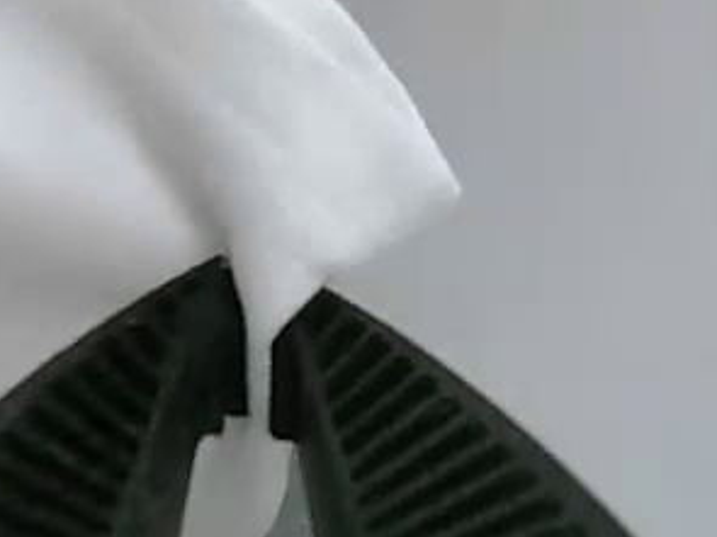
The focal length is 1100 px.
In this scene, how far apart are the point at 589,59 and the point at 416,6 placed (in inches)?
9.92

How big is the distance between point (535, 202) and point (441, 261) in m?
0.090

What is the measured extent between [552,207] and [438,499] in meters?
0.799

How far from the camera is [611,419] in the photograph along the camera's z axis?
72.3 centimetres

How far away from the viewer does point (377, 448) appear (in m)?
0.104

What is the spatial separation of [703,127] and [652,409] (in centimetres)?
24.5

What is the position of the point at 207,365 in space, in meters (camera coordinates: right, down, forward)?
(-0.016, 0.010, 0.121)

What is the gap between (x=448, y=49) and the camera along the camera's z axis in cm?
107.7

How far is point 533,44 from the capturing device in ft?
3.278

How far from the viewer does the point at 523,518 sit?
9.6cm

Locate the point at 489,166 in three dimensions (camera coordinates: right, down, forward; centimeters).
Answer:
(11.3, -8.8, 95.1)

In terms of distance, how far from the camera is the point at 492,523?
3.76 inches

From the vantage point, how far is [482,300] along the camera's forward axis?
33.59 inches

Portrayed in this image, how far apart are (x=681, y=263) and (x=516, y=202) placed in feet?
0.541

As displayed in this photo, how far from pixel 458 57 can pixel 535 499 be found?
3.253 ft

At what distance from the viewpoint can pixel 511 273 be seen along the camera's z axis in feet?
2.802

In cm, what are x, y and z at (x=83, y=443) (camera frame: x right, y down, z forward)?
(-2.5, 1.6, 10.3)

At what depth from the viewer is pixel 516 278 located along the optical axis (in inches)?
33.44
